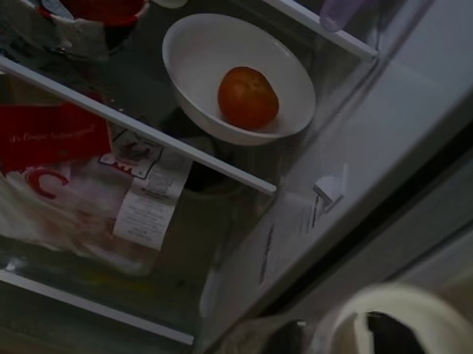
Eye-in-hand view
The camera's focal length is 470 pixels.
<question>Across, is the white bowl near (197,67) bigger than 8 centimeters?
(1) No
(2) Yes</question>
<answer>(2) Yes</answer>
